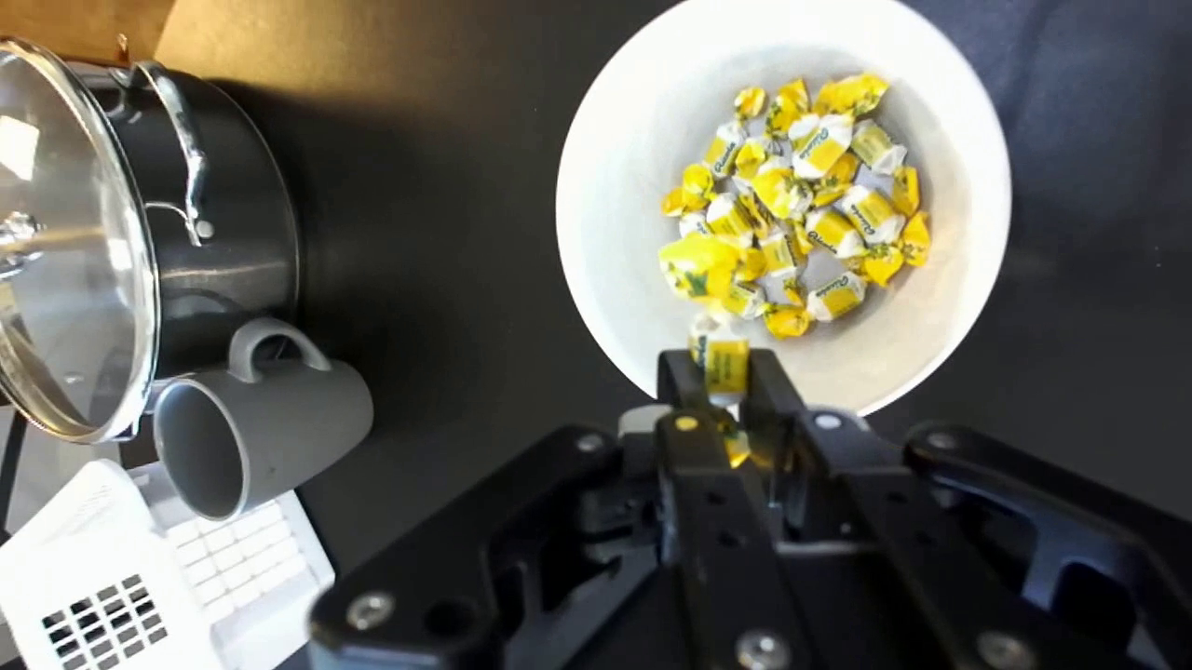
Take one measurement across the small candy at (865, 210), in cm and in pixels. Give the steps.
Real size ~ 2.7 cm
Edges: (847, 192), (894, 239)
Size in pixels = sqrt((894 - 847)**2 + (239 - 192)**2) = 66 px
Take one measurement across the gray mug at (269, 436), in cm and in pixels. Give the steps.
Real size ~ 8.4 cm
Edges: (218, 370), (304, 481)
Size in pixels = sqrt((304 - 218)**2 + (481 - 370)**2) = 140 px
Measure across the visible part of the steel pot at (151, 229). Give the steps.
Real size ~ 19.2 cm
Edges: (149, 61), (149, 397)
Size in pixels = 397 - 61 = 336 px
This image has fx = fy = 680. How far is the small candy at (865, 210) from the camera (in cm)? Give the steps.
Distance from the camera = focal length * real size / size in pixels = 680 * 2.7 / 66 = 27.8 cm
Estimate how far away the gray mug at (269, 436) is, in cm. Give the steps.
Distance from the camera = focal length * real size / size in pixels = 680 * 8.4 / 140 = 40.8 cm
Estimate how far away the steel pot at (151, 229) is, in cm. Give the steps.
Distance from the camera = focal length * real size / size in pixels = 680 * 19.2 / 336 = 38.9 cm
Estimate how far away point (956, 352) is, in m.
0.29
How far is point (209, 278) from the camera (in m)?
0.42
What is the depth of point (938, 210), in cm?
25.9
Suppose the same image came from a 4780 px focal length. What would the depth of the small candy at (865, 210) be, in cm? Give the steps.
Distance from the camera = focal length * real size / size in pixels = 4780 * 2.7 / 66 = 195.5 cm
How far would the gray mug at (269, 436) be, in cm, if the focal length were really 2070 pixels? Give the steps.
Distance from the camera = focal length * real size / size in pixels = 2070 * 8.4 / 140 = 124.2 cm
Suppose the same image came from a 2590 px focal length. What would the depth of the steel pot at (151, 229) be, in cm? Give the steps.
Distance from the camera = focal length * real size / size in pixels = 2590 * 19.2 / 336 = 148.0 cm
